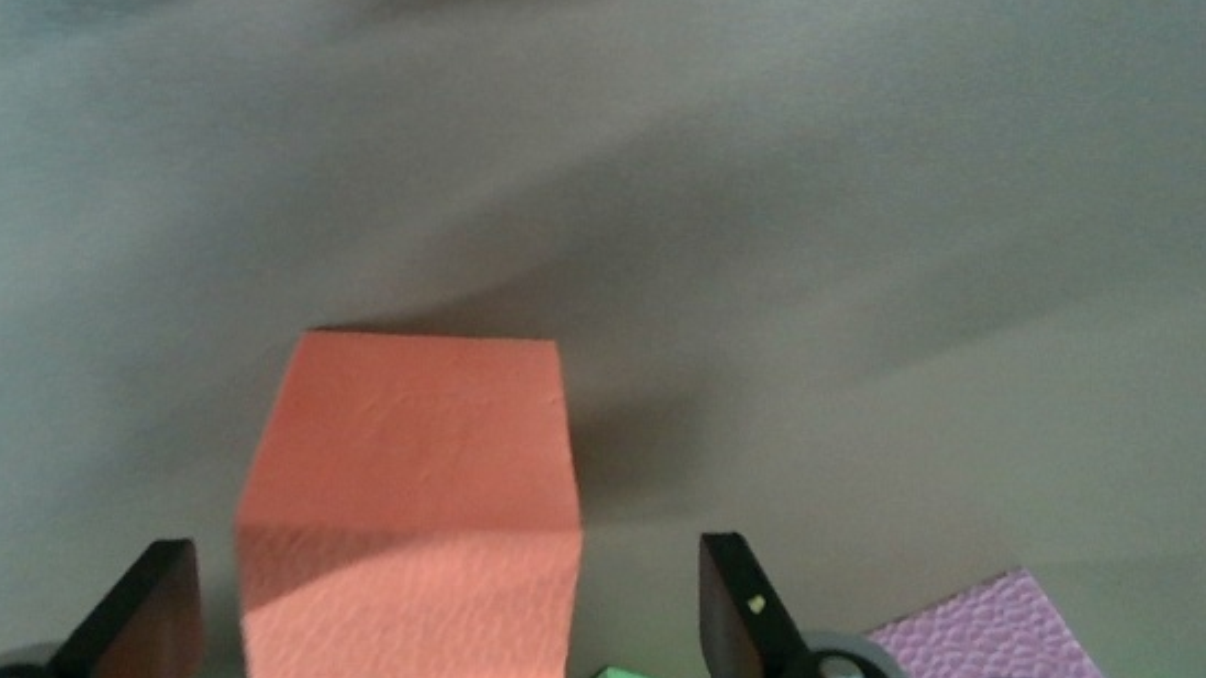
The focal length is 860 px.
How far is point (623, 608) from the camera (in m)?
0.234
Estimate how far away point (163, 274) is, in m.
0.191
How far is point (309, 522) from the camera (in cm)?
14.3
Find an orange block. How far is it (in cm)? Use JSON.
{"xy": [410, 507], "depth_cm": 14.9}
